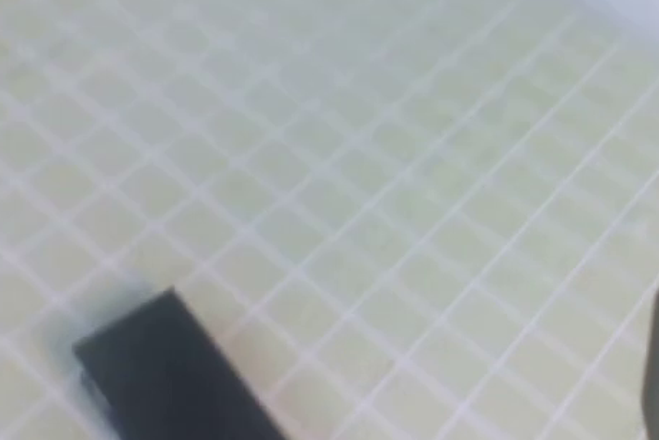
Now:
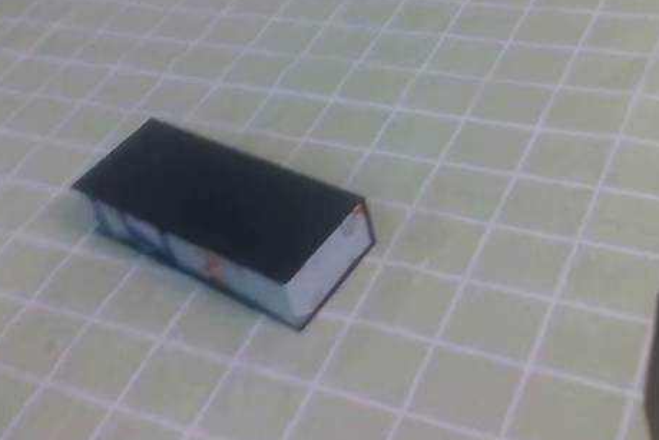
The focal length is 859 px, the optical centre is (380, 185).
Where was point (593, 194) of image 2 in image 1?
out of view
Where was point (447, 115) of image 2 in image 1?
[449, 395]
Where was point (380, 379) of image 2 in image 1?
out of view
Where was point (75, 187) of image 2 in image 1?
[71, 351]
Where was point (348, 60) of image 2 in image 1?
[379, 270]
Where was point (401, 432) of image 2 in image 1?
out of view
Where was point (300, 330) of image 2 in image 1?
out of view
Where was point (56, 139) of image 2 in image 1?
[69, 231]
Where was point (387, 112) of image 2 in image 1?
[394, 361]
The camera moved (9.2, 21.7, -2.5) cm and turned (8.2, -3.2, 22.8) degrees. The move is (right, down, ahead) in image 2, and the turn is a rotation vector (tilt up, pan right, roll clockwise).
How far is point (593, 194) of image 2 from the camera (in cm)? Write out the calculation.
In image 1: out of view, so can't triangulate
Depth: about 47.1 cm
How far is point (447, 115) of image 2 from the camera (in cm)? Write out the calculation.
In image 1: (449, 395)
Lens distortion: small
Without the rotation = (449, 395) rotated by (-8.2, 3.2, -22.8) degrees = (606, 474)
Disparity in y = 474 - 115 = 359 px
Pixels from centre = 474 - 185 = 289 px
Depth = (focal length * move down - pixels from centre * move ahead) / disparity = (859 * 21.7 - 289 * (-2.5)) / 359 = (18640.3 - (-722.5)) / 359 = 19362.8 / 359 = 53.9 cm
